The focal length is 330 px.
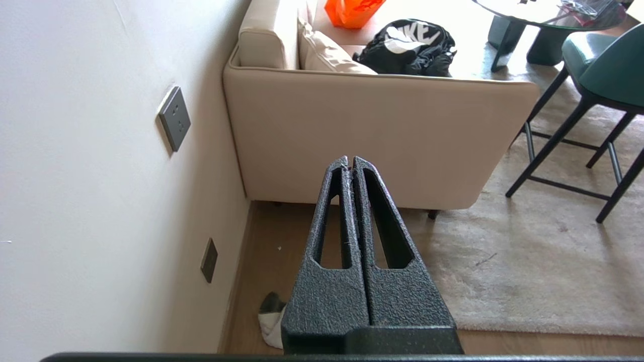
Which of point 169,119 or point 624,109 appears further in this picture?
point 624,109

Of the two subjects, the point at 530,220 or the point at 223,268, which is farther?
the point at 530,220

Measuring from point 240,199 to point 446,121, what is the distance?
0.71 meters

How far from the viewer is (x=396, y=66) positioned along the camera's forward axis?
1.22 meters

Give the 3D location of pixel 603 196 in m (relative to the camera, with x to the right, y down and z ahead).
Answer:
(1.164, 0.039, 1.339)

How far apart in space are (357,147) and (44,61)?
2.616 ft

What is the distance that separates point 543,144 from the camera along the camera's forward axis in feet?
5.64

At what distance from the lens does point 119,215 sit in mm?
434

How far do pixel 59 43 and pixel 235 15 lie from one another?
2.282ft

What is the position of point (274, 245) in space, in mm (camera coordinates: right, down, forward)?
(-183, 225, 1278)

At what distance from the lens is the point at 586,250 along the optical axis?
4.301 feet

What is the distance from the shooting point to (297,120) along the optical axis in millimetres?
938

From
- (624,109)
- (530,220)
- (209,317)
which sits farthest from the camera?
(530,220)

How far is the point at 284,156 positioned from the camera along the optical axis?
41.08 inches

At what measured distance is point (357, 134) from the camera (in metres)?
0.97

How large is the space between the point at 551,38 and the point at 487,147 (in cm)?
194.5

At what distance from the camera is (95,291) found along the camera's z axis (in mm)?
393
